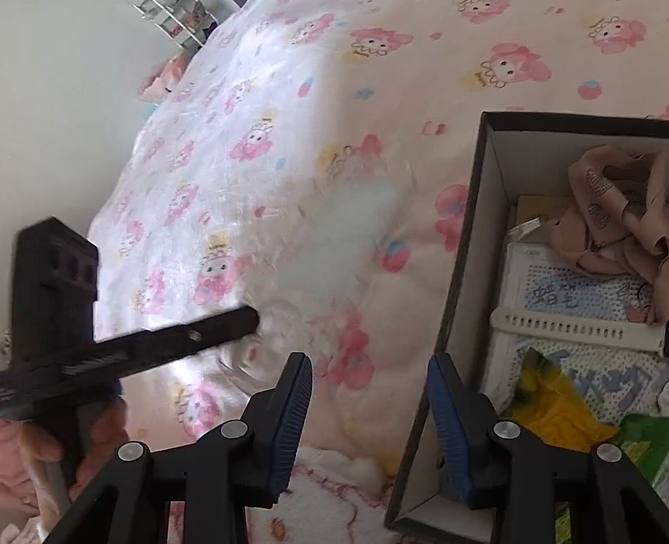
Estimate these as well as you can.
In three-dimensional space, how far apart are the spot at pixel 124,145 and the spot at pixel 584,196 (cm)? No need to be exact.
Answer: They're about 244 cm apart.
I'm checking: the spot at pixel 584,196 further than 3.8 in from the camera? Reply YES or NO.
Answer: YES
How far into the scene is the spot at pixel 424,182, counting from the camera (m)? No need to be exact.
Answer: The spot at pixel 424,182 sits about 0.32 m away.
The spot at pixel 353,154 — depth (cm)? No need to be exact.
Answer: Estimated at 38 cm.
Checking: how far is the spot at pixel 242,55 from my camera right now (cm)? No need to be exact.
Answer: The depth is 67 cm.
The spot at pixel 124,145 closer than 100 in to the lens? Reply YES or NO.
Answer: YES
